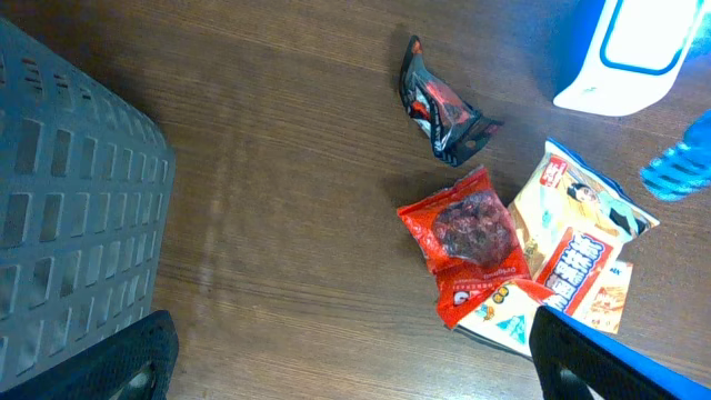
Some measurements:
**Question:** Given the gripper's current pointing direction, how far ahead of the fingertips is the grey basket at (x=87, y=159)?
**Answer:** 0.138 m

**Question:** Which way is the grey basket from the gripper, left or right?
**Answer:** left

